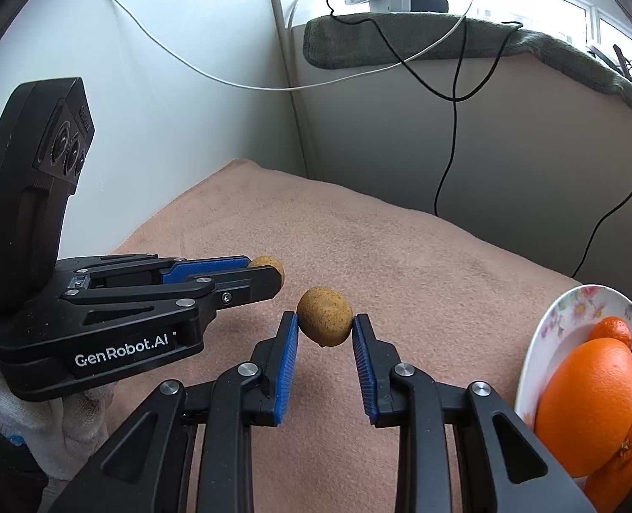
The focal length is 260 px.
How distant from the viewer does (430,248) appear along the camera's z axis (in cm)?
18.8

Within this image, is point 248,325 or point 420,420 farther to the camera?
point 248,325

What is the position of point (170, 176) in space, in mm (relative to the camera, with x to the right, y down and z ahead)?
(-185, -101, 280)

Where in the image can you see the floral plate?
(573, 309)

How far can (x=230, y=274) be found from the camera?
11.8 centimetres

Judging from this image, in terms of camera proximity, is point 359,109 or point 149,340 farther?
point 359,109

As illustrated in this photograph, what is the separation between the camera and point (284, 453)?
0.11 m

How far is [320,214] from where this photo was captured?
0.24m

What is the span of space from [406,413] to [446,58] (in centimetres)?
32.3

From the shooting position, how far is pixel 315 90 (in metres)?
0.34

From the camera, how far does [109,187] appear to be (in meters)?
0.22

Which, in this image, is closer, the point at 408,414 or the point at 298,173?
the point at 408,414

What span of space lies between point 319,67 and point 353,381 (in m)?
0.39

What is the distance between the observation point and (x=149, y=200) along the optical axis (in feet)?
0.88

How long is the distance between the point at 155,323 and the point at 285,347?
1.89 inches

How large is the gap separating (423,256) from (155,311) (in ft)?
0.58

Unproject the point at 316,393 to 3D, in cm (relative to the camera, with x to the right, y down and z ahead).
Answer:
(0.0, 7.9, 13.3)

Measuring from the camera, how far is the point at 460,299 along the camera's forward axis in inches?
6.10
